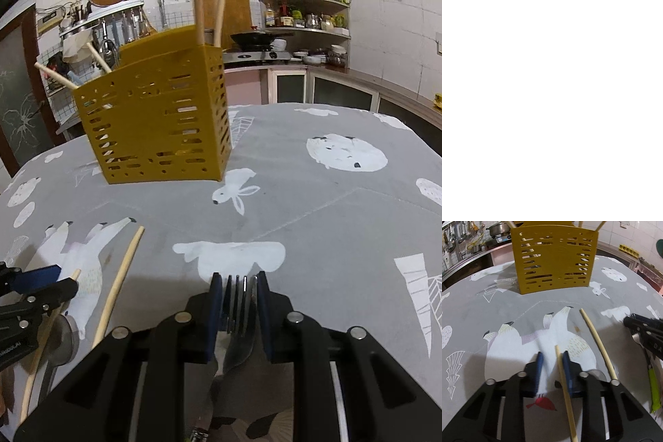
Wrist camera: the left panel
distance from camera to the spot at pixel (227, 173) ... 210 millimeters
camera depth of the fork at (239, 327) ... 108 millimeters
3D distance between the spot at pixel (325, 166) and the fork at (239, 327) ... 181 millimeters
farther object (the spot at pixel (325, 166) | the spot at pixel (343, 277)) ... The spot at pixel (325, 166)
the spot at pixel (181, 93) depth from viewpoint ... 150 millimeters
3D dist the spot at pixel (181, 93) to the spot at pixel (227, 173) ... 93 millimeters
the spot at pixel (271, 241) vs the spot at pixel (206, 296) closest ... The spot at pixel (206, 296)
